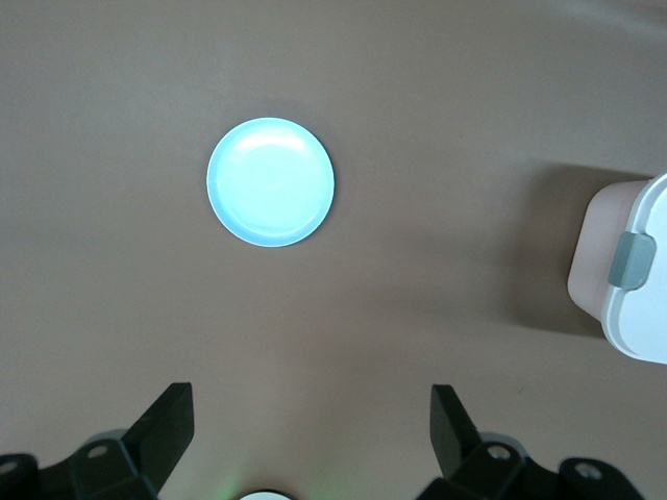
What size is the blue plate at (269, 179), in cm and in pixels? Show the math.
Actual span ~ 18.5 cm
Edge pixels: (270, 118), (270, 246)
Apparent span = 246 - 118 = 128 px
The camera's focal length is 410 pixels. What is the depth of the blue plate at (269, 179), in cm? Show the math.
Distance = focal length * actual span / apparent span = 410 * 18.5 / 128 = 59.3 cm
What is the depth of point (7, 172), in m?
0.606
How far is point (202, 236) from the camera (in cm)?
62.2
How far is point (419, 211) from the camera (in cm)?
61.0
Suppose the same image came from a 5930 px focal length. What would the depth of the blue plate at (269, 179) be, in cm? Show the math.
Distance = focal length * actual span / apparent span = 5930 * 18.5 / 128 = 857.1 cm
